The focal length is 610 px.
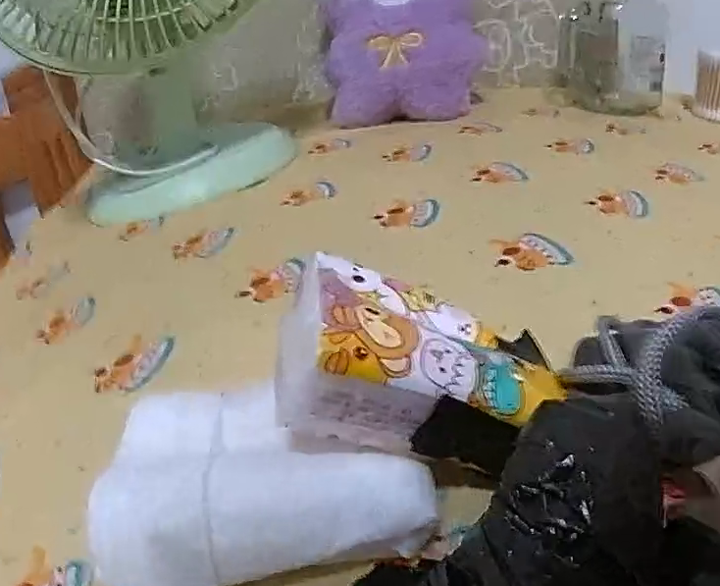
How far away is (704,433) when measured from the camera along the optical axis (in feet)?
0.379

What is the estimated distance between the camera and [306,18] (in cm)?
57.6

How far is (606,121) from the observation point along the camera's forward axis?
1.591 ft

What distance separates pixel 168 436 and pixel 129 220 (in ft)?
0.983

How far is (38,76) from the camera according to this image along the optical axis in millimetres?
549

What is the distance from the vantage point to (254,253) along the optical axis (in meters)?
0.316

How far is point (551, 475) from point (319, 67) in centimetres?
57.7

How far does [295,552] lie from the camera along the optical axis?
0.129 meters

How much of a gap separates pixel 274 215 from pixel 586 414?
0.285m

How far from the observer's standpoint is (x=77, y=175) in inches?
23.93

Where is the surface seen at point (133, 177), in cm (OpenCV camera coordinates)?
(-17.4, -9.7, 43.9)

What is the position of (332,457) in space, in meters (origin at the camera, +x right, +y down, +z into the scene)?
(-0.007, 0.038, 0.136)

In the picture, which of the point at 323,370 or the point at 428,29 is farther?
the point at 428,29

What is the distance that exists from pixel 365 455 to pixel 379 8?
450mm

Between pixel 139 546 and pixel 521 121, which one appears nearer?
pixel 139 546

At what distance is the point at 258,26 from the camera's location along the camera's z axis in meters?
0.578

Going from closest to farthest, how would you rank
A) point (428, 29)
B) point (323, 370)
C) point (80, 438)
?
point (323, 370), point (80, 438), point (428, 29)

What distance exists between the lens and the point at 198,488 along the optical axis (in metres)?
0.132

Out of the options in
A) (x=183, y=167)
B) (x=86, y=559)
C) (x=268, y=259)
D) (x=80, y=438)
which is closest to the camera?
(x=86, y=559)

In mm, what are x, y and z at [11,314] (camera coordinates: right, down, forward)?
(-213, -3, 326)

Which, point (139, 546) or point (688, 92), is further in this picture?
point (688, 92)

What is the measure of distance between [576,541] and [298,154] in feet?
1.402

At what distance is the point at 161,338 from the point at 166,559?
147 mm
